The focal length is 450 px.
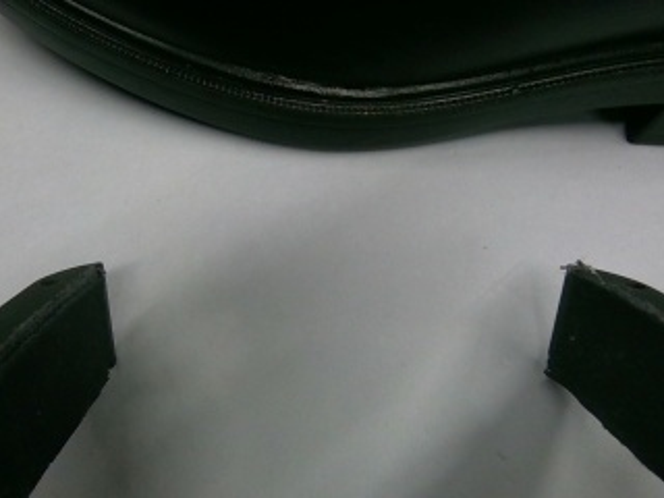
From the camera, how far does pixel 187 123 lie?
0.128m

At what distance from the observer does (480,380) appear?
106mm

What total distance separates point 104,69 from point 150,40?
20mm

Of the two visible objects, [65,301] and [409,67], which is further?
[409,67]

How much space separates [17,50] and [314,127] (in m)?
0.102

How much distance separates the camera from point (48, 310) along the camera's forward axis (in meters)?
0.065

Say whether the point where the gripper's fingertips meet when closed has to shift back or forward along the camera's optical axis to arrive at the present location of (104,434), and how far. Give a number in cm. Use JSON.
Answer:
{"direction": "back", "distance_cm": 2.2}

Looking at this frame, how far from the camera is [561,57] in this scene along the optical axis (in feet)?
0.368

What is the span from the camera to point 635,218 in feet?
0.423

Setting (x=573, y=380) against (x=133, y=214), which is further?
(x=133, y=214)

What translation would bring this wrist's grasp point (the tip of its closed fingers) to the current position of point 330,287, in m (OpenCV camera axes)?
(0.001, 0.002, -0.002)

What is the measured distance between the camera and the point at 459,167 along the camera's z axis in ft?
0.430

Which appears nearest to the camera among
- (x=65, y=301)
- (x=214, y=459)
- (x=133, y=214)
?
(x=65, y=301)

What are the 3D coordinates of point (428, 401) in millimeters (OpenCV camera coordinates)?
(21, 34, 103)

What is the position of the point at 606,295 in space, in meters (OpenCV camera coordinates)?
(0.046, 0.008, 0.079)

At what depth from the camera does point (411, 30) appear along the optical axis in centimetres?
10.7

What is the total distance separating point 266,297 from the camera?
10.9cm

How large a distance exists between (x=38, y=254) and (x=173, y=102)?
0.054 meters

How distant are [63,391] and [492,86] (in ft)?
0.376

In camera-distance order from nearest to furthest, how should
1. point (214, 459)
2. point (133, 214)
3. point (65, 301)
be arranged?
1. point (65, 301)
2. point (214, 459)
3. point (133, 214)

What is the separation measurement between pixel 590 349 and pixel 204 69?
105mm

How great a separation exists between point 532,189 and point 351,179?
0.050 metres

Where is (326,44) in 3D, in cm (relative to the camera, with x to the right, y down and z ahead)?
(-0.1, -5.0, 10.9)

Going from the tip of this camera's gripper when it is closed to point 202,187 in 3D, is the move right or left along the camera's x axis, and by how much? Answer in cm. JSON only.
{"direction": "left", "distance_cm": 3.4}

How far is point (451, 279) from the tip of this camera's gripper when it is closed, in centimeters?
3.1

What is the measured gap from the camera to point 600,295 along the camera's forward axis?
81 millimetres

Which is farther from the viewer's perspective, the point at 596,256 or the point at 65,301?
the point at 596,256
